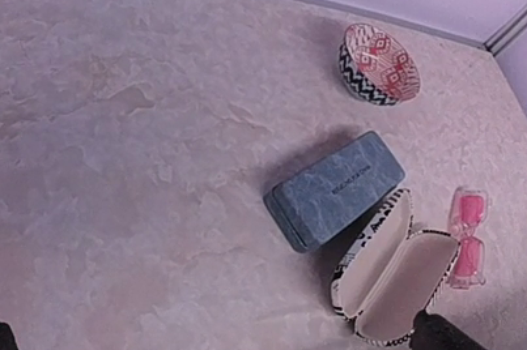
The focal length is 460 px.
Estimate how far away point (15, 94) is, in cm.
38.0
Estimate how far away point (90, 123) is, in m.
0.396
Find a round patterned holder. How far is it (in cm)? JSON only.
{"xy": [373, 55], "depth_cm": 58.4}
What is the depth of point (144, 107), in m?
0.428
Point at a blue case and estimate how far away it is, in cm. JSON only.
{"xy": [315, 205], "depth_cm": 39.8}
